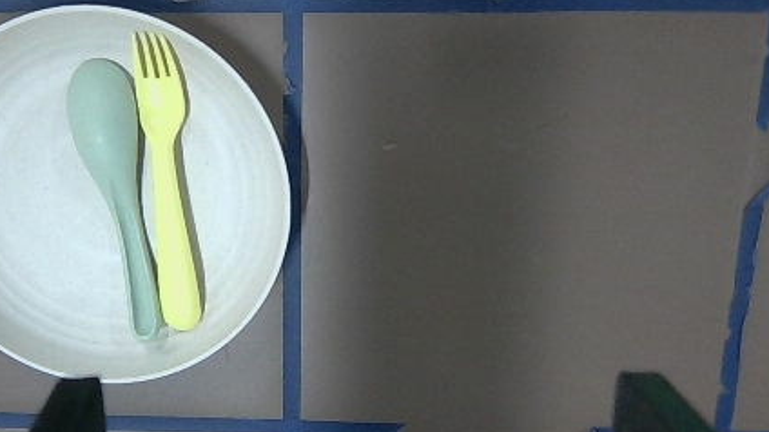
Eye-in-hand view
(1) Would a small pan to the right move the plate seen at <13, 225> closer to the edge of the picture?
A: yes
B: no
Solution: A
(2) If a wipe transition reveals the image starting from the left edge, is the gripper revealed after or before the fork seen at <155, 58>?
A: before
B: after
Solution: B
